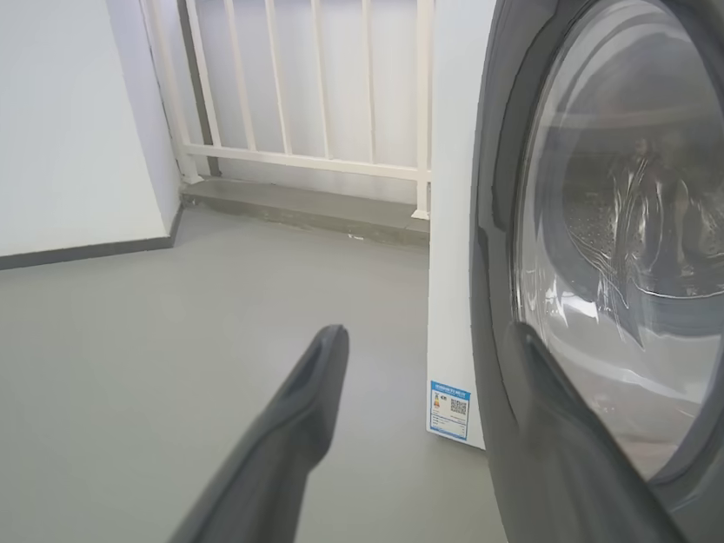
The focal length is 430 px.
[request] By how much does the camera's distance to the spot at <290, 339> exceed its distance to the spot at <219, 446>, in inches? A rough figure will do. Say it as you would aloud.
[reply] Eleven inches.
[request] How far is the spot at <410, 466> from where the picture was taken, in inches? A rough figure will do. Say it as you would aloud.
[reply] Twenty-eight inches.
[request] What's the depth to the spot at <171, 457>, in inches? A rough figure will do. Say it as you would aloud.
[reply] Thirty inches.
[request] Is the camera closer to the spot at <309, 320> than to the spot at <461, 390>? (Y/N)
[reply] N.
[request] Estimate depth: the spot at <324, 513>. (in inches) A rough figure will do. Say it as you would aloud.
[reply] Twenty-five inches.
